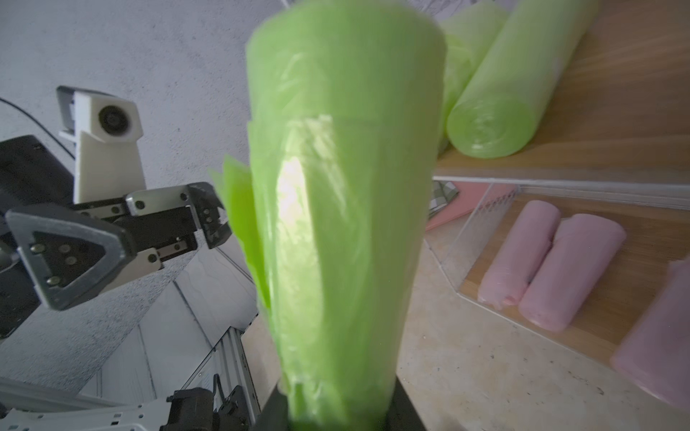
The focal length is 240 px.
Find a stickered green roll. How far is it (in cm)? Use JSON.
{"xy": [494, 117], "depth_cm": 13.6}
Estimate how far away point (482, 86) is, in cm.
13.7
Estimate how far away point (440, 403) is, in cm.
30.7
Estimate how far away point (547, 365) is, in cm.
26.7
